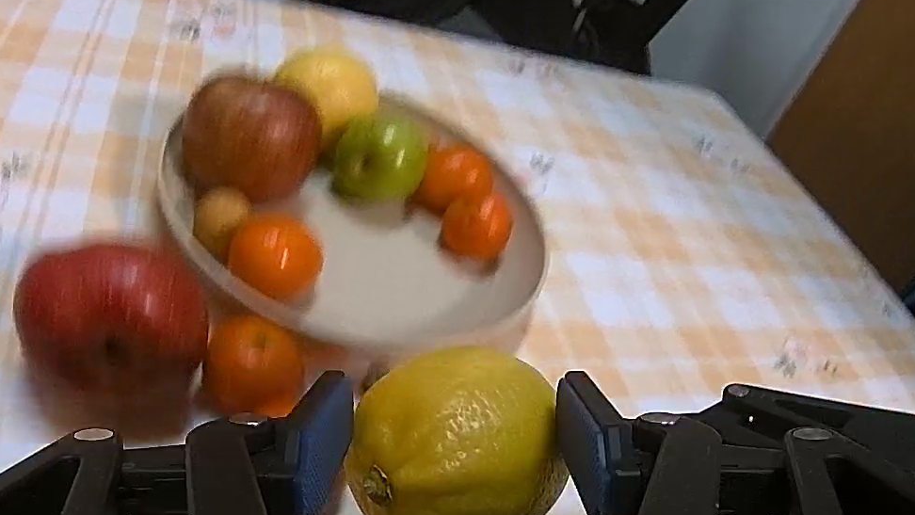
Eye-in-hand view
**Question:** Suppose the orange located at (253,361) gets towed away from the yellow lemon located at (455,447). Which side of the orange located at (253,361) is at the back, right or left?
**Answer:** right

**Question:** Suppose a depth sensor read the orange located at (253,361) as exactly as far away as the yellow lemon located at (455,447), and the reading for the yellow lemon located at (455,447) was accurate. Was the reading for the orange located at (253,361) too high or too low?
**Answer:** too low

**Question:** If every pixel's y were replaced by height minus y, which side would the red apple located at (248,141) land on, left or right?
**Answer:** left

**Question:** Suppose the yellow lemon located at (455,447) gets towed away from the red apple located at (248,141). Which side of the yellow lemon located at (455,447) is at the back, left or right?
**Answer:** left

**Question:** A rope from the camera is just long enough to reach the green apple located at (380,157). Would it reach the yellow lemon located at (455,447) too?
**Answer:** yes

